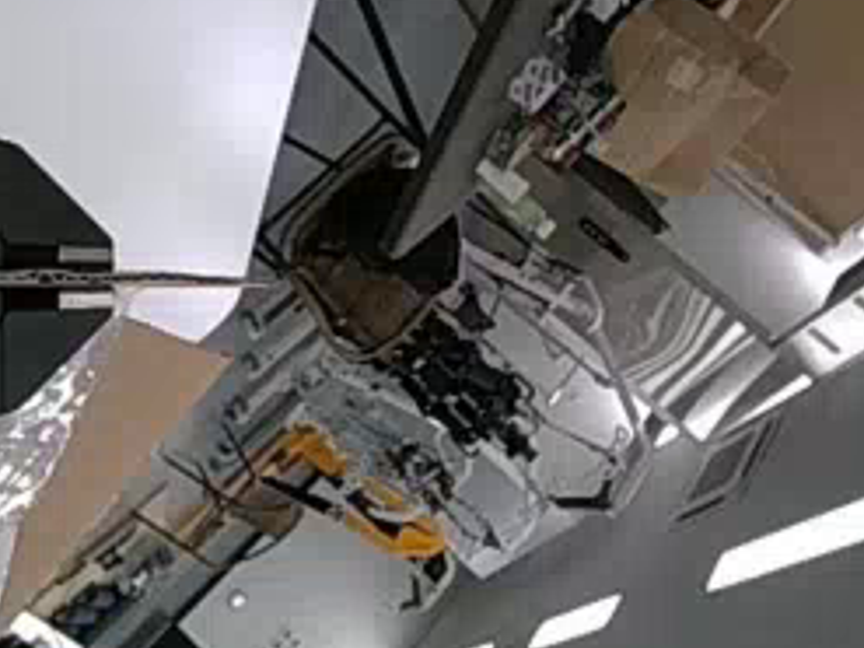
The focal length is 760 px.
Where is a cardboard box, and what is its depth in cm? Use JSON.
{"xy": [697, 78], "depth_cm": 150.0}
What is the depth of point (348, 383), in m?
5.185
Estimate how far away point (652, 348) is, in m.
4.993
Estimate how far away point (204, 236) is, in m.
0.556
